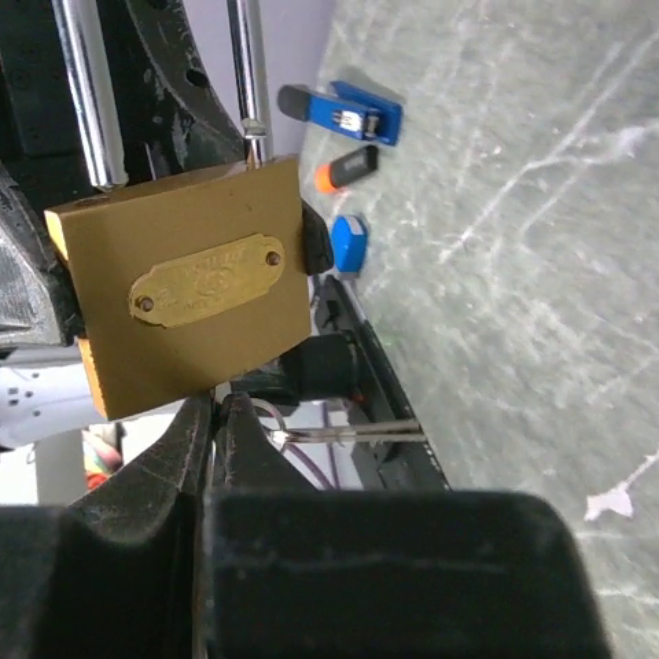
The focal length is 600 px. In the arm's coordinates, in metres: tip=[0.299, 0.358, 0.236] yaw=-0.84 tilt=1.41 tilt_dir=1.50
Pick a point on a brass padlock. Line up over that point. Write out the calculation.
Brass padlock: pixel (181, 250)
Spot straight below the gripper: right of the image
Offset right in the image ≈ 0.022 m, after correcting for the viewing angle (in raw pixels, the point is left of the landing spot)
Offset up in the image ≈ 0.037 m
Image right, in the arm's axes = (cos(yaw), sin(yaw)) = (cos(-0.84), sin(-0.84)) = (0.667, -0.745)
Image up, in the arm's axes = (-sin(yaw), cos(yaw)) = (0.745, 0.667)
Move = offset right * image right + offset up * image up = 0.022 * (0.667, -0.745) + 0.037 * (0.745, 0.667) = (0.042, 0.008) m
Target = tip + move = (0.299, 0.358) + (0.042, 0.008) = (0.341, 0.366) m
Length of the move = sqrt(0.042^2 + 0.008^2) = 0.043 m
Lined up to begin with (within 0.02 m)? 0.043 >= 0.02, so no
